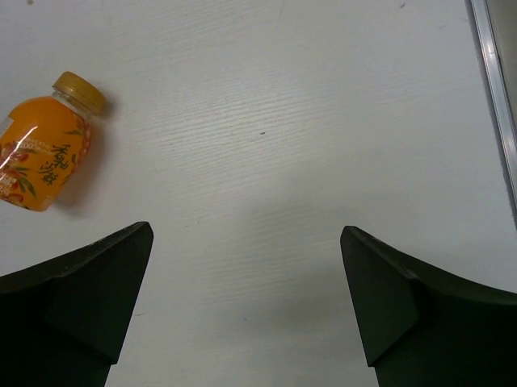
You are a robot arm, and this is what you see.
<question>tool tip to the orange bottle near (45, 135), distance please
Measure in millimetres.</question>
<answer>207mm away.</answer>
